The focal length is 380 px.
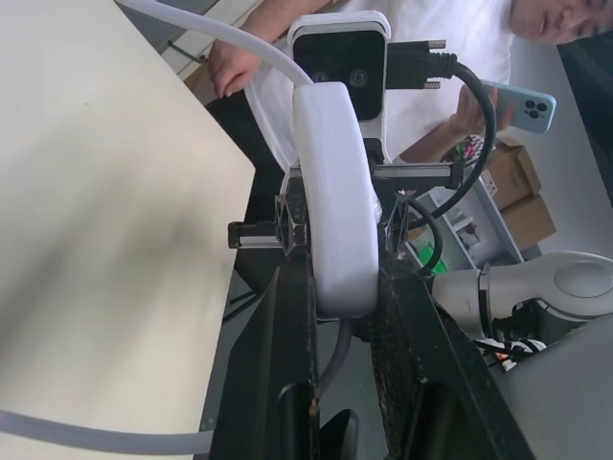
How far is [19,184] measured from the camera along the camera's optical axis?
275 mm

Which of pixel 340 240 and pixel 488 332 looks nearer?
pixel 340 240

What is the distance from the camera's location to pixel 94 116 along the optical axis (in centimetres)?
38.9

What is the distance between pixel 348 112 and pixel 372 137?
0.380ft

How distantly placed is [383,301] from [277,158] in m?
0.799

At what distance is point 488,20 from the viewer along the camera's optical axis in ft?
2.612

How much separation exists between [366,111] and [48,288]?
242 millimetres

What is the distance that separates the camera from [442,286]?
351 millimetres

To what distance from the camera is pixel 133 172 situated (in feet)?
1.316

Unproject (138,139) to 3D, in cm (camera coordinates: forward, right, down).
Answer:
(43.6, -19.5, -10.7)

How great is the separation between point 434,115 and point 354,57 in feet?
2.378

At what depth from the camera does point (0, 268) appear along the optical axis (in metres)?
0.236

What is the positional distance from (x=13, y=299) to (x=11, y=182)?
90 mm

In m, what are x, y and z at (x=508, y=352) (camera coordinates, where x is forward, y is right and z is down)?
(0.322, 0.174, 0.104)

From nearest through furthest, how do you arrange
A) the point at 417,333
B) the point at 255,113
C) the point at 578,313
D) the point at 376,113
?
the point at 417,333
the point at 376,113
the point at 578,313
the point at 255,113

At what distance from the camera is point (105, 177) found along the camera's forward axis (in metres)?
0.360

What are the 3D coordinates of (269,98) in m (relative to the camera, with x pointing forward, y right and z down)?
(0.804, -0.079, -0.285)

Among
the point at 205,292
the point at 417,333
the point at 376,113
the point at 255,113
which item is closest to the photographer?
the point at 417,333

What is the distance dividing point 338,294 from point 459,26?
886 mm

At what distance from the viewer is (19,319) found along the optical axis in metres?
0.232

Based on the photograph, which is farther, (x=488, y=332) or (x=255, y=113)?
(x=255, y=113)

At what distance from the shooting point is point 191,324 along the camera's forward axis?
0.369m
